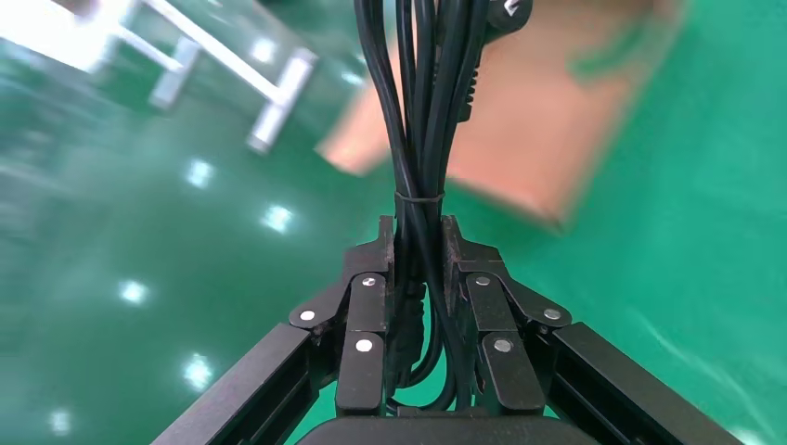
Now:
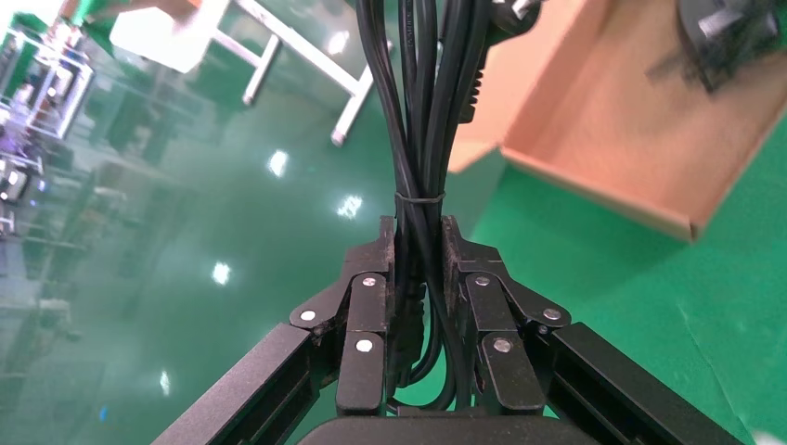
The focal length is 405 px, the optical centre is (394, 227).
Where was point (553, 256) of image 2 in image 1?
hidden
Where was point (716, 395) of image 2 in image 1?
hidden
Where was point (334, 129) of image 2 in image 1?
[255, 137]
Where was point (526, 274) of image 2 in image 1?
hidden
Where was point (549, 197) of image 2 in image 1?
hidden
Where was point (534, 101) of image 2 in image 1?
hidden
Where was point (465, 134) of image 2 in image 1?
[371, 134]
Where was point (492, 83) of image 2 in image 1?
hidden
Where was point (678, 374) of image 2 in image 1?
hidden
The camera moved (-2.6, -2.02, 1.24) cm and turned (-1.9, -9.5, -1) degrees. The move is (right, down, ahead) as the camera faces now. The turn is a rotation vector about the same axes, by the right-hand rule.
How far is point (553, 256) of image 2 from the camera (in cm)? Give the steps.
In image 1: hidden, so can't triangulate
Estimated depth ≈ 38.5 cm
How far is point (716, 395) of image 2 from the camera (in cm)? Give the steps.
In image 1: hidden, so can't triangulate
Estimated depth ≈ 29.3 cm
